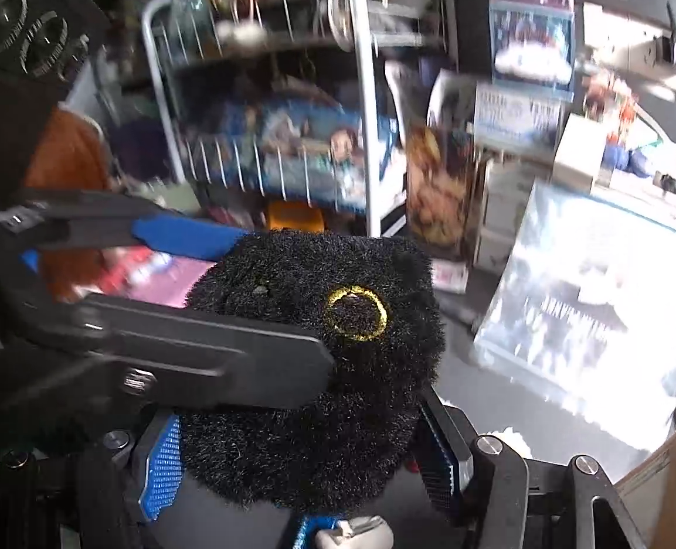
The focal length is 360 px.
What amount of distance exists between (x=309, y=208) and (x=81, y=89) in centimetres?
73.2

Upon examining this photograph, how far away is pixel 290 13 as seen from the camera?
28.7 cm

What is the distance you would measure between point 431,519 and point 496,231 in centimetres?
29.7

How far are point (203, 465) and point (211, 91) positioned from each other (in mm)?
602

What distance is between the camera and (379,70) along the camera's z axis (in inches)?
15.99

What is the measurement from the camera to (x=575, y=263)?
0.273 metres

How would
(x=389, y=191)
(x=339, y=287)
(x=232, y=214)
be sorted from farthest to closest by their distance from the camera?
(x=232, y=214) > (x=389, y=191) > (x=339, y=287)

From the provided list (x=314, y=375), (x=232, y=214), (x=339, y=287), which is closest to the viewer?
(x=314, y=375)

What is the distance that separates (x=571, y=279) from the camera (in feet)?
0.899

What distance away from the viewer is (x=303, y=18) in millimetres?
285

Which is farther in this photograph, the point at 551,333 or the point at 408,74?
the point at 408,74

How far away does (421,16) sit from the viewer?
1.232ft

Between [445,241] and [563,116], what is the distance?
0.209m

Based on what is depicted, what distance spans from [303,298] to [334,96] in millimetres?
385

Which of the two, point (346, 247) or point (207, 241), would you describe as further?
point (207, 241)

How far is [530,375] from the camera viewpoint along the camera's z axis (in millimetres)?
276

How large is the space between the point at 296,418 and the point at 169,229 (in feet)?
0.320

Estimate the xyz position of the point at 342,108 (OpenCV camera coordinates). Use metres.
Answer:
(0.009, -0.197, 0.397)

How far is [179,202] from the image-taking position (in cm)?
50.2

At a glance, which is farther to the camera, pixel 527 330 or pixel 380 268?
pixel 527 330

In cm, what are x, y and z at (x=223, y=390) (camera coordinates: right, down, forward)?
(-2.4, 2.5, 7.1)

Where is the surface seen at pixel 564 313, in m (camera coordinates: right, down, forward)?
(0.203, 0.034, 0.275)

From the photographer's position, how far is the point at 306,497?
3.12 inches
